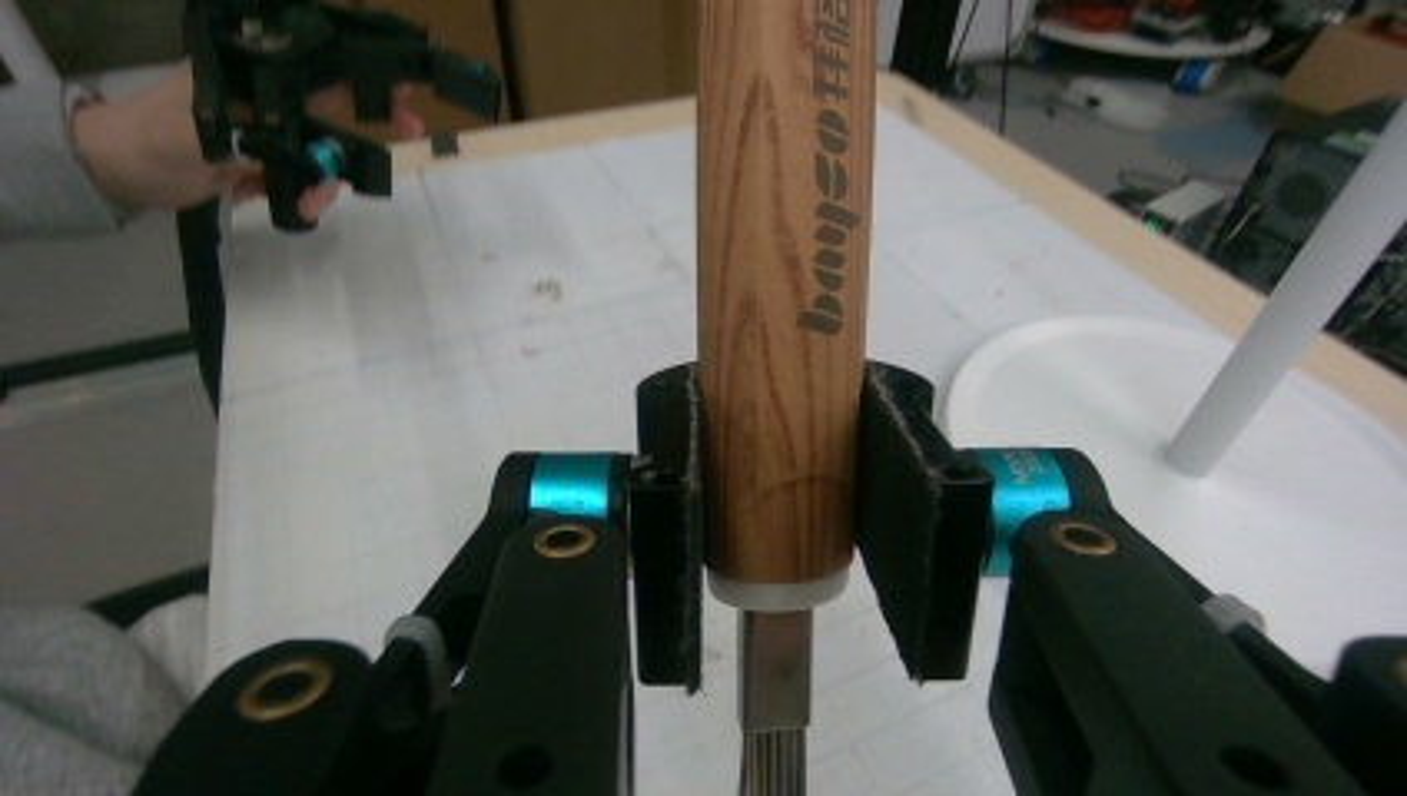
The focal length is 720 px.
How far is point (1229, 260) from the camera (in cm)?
148.6
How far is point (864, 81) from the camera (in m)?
0.090
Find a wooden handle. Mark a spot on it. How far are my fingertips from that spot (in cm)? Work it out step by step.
Where the fingertips would meet: at (760, 439), depth ≈ 11.2 cm
Wooden handle: at (784, 48), depth ≈ 8.5 cm
Ahead = object depth - fingertip depth = 8.5 - 11.2 = -2.7 cm
Right of the fingertips ≈ 0.1 cm
Down from the fingertips ≈ -4.8 cm
Straight-line distance = √(ahead² + right² + down²) = √((-2.7)² + 0.1² + (-4.8)²) = 5.5 cm
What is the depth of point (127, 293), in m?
1.481
